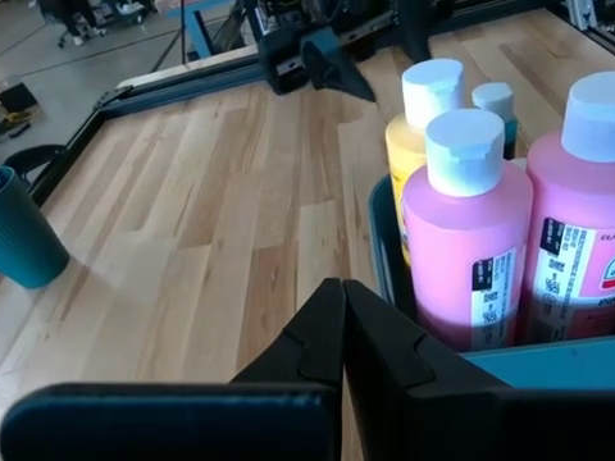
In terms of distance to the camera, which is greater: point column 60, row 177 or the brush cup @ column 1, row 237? Point column 60, row 177.
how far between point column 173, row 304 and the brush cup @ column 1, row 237 About 17.5 cm.
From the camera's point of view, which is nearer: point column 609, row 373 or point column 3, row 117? Point column 609, row 373.
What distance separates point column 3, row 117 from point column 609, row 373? About 437.6 cm.
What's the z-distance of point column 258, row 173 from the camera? About 47.5 cm.
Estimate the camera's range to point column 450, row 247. About 15.8 cm.
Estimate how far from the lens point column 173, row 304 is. About 35.6 cm.
